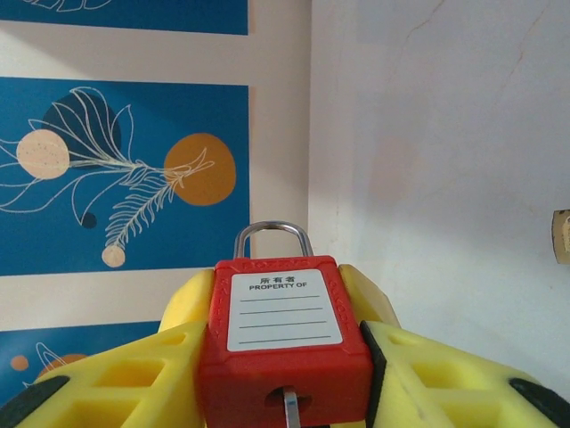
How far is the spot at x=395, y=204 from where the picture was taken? 0.388 m
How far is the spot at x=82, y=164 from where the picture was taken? 0.746 m
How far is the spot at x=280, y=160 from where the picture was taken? 0.804 m
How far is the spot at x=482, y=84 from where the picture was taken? 0.256 m
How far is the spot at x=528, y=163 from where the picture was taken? 0.218 m
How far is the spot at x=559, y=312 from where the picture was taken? 0.200 m
